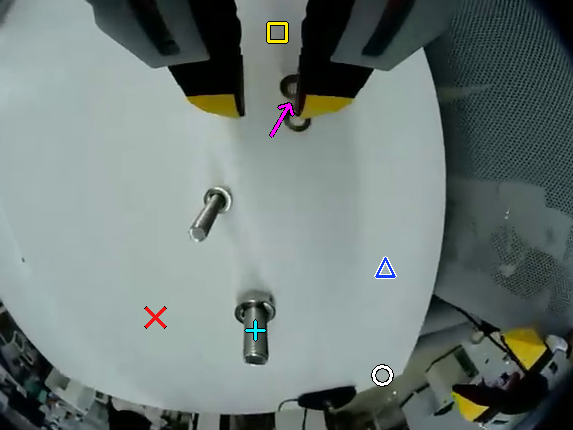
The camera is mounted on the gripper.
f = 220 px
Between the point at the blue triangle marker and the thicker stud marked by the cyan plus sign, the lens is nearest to the thicker stud marked by the cyan plus sign.
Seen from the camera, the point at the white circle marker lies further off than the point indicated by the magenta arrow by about 0.180 m.
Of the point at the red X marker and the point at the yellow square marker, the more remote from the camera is the point at the red X marker.
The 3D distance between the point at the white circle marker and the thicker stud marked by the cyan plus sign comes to 0.351 m.
